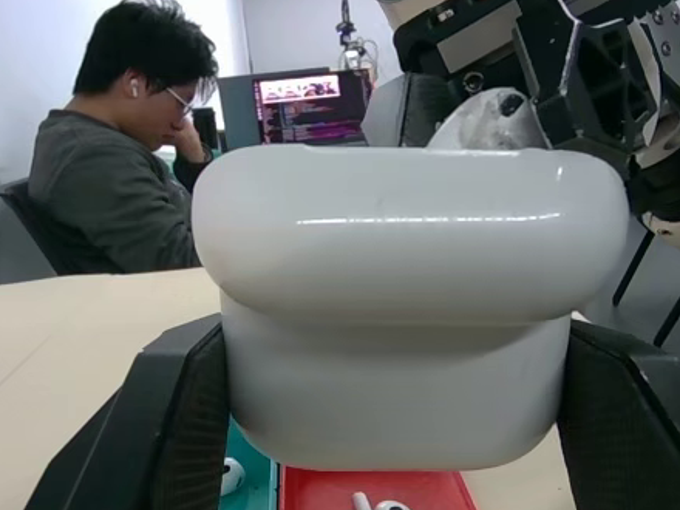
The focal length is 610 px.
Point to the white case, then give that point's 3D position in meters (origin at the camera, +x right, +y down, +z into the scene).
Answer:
[410, 312], at (0.009, 0.008, 0.079)

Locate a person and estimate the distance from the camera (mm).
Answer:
(118, 156), 971 mm

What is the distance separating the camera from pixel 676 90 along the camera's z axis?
0.22 meters

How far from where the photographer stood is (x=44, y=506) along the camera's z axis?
0.198ft

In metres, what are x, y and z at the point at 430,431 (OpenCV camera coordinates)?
(0.013, 0.026, 0.087)

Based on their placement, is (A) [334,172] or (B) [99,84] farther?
(B) [99,84]

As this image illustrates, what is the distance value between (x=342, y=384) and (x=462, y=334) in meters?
0.02

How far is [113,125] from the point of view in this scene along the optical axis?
1.04 metres

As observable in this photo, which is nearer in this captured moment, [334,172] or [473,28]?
[334,172]

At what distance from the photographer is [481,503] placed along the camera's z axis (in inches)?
10.38

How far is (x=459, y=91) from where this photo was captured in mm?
160

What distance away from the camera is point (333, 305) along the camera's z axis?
0.257 ft

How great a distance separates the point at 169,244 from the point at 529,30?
2.914ft

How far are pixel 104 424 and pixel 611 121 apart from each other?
11.8 cm

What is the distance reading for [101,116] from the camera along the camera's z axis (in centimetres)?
104.2

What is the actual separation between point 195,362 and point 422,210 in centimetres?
3.5

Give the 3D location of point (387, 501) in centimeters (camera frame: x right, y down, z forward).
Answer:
(2.0, 10.5, 25.4)

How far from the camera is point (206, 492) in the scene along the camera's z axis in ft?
0.26
